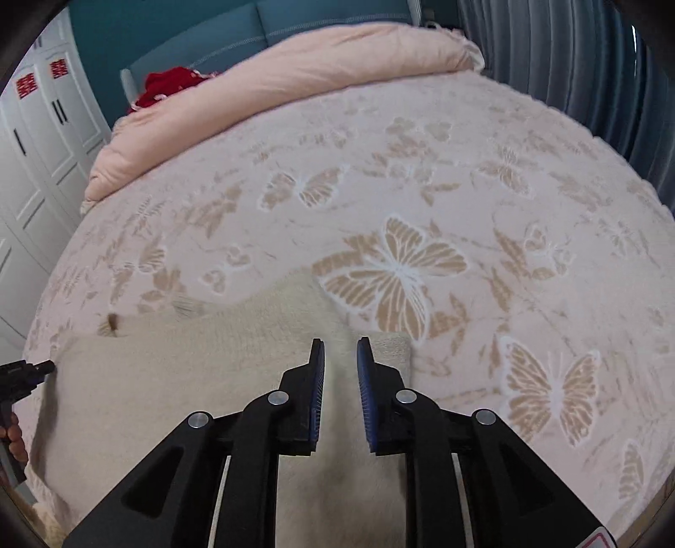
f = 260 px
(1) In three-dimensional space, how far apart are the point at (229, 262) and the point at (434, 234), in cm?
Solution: 22.3 centimetres
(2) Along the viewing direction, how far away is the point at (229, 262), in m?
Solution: 0.278 metres
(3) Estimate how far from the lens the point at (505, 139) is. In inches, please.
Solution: 14.3 inches
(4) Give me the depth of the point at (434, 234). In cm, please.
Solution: 24.9 centimetres
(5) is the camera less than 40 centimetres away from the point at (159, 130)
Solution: no
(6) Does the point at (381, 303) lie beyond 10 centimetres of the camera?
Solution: yes
